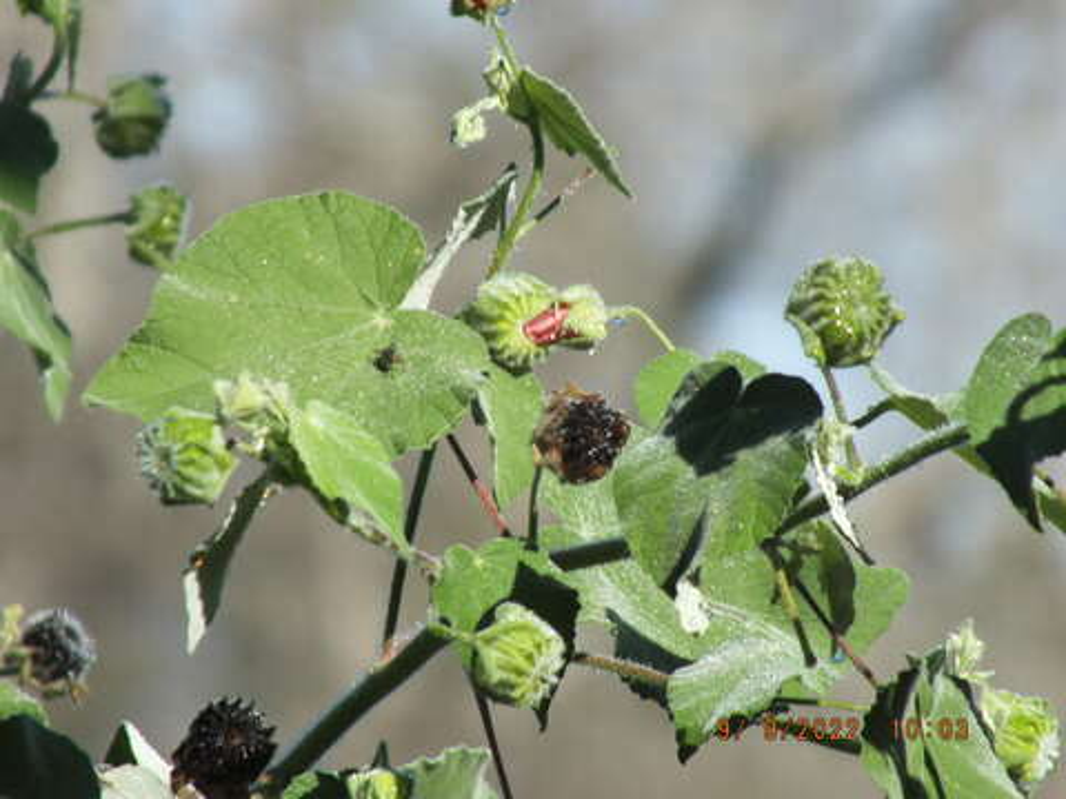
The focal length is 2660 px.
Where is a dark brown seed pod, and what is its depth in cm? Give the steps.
Position in the image: (578, 436)
Edges: (560, 478), (598, 396)
Size in pixels = √((598 - 560)² + (478 - 396)²) = 90 px
Real size ≈ 1.3 cm
Distance from the camera = focal length × real size / size in pixels = 2660 × 1.3 / 90 = 38.4 cm
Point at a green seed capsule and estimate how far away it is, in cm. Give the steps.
Position in the image: (842, 311)
Edges: (829, 260), (853, 365)
Size in pixels = √((853 - 829)² + (365 - 260)²) = 108 px
Real size ≈ 1.5 cm
Distance from the camera = focal length × real size / size in pixels = 2660 × 1.5 / 108 = 36.9 cm
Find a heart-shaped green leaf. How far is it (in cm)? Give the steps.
Position in the image: (300, 322)
Edges: (149, 314), (478, 336)
Size in pixels = √((478 - 149)² + (336 - 314)²) = 330 px
Real size ≈ 4.7 cm
Distance from the camera = focal length × real size / size in pixels = 2660 × 4.7 / 330 = 37.9 cm
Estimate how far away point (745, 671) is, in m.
0.366
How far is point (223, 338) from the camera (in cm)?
37.7
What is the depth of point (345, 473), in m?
0.343
